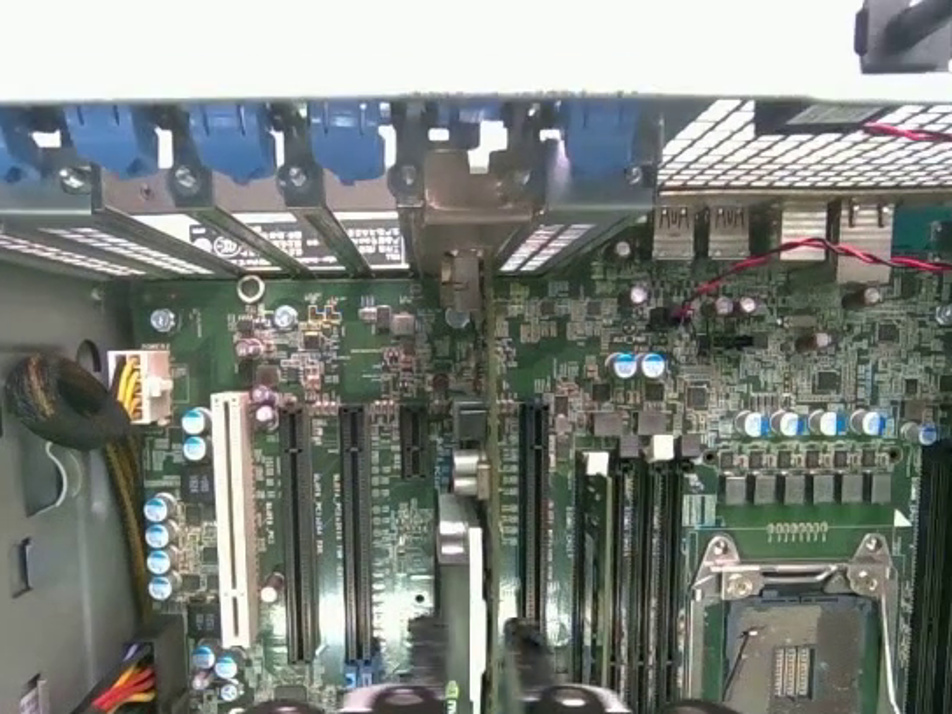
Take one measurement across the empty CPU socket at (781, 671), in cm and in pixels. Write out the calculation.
Actual size ≈ 5.4 cm
Edges: (728, 671), (875, 671)
Size in pixels = 875 - 728 = 147 px
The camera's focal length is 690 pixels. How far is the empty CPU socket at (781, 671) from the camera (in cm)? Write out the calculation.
Distance = focal length * actual size / size in pixels = 690 * 5.4 / 147 = 25.3 cm
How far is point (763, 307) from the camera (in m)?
0.235
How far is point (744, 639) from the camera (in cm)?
24.5
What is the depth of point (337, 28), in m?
0.083
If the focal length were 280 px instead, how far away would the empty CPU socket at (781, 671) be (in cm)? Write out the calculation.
Distance = focal length * actual size / size in pixels = 280 * 5.4 / 147 = 10.3 cm
